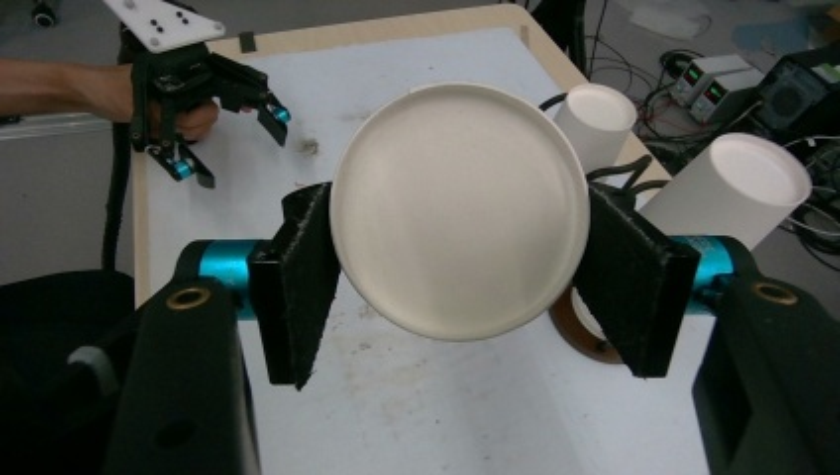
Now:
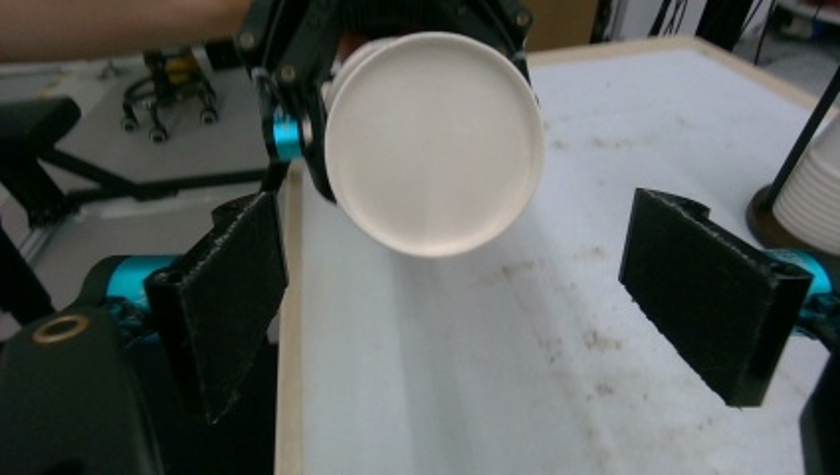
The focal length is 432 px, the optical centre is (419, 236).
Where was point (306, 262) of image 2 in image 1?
[151, 256]
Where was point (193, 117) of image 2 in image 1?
[22, 18]
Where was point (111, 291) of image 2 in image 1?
on the gripper
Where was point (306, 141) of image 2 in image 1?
moved
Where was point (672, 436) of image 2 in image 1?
[400, 373]
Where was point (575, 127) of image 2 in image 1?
hidden
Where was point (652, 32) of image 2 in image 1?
out of view
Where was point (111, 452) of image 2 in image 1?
on the gripper
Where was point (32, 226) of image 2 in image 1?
out of view
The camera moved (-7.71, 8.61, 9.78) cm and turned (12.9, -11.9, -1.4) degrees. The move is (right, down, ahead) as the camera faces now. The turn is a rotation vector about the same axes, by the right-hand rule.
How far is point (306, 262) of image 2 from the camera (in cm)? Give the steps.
Same point in image 1: (151, 256)
Lens distortion: small
Without the rotation = (151, 256) rotated by (-12.9, 11.9, 1.4) degrees = (255, 344)
Parallax in y = 344 - 262 = 82 px
Pixels from centre = 344 - 236 = 108 px
Depth = (focal length * move down - pixels from centre * move ahead) / parallax = (432 * 8.61 - 108 * 9.78) / 82 = (3719.52 - 1056.24) / 82 = 2663.28 / 82 = 32.5 cm
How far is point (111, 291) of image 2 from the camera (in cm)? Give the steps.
Same point in image 1: it moves with the camera, so can't triangulate
Estimated depth ~ 7.5 cm
